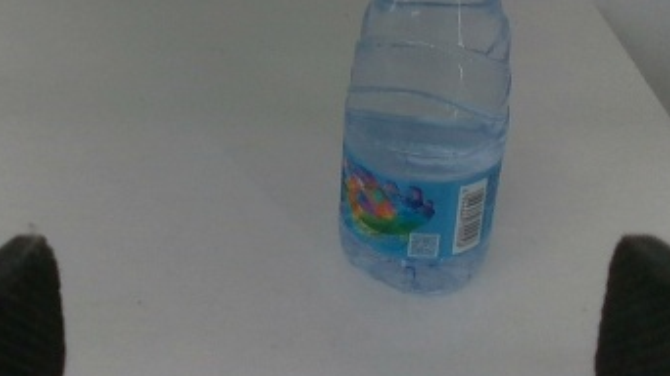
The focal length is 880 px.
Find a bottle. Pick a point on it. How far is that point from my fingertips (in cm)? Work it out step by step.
Where the fingertips would meet: at (334, 301), depth ≈ 11.9 cm
Bottle: at (431, 77), depth ≈ 32.7 cm
Ahead = object depth - fingertip depth = 32.7 - 11.9 = 20.8 cm
Right of the fingertips ≈ 4.7 cm
Down from the fingertips ≈ -2.7 cm
Total distance = √(ahead² + right² + down²) = √(20.8² + 4.7² + (-2.7)²) = 21.5 cm
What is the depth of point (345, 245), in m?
0.388
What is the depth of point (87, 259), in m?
0.393
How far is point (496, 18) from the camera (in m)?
0.329
